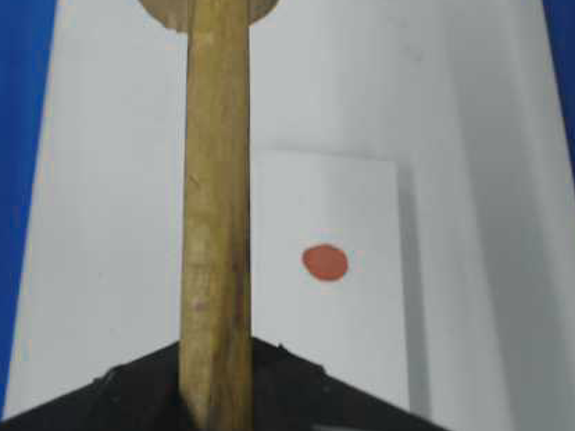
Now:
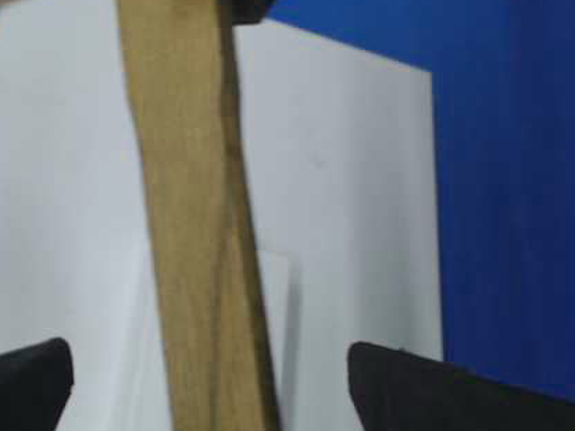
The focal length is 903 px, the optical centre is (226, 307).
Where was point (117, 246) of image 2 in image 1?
hidden
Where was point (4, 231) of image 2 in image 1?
[100, 187]
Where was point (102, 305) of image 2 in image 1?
hidden
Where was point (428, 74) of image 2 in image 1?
out of view
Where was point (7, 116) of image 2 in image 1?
[86, 73]
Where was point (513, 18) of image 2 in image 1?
out of view
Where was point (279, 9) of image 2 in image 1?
out of view
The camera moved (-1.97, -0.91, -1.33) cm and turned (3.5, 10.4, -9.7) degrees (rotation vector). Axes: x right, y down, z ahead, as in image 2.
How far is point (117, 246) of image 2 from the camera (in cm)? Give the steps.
Same point in image 1: hidden, so can't triangulate
Depth: about 39.4 cm
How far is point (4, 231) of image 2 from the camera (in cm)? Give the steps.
Same point in image 1: (100, 187)
Lens distortion: small
Without the rotation = (100, 187) rotated by (-3.5, -10.4, 9.7) degrees = (-53, 205)
Shift in x = -53 - 4 = -57 px
Pixels from centre = -53 - 226 = -279 px
Depth = (focal length * move right - pixels from centre * move ahead) / shift = (903 * (-1.97) - (-279) * (-1.33)) / (-57) = (-1778.91 - 371.07) / (-57) = -2149.98 / (-57) = 37.7 cm
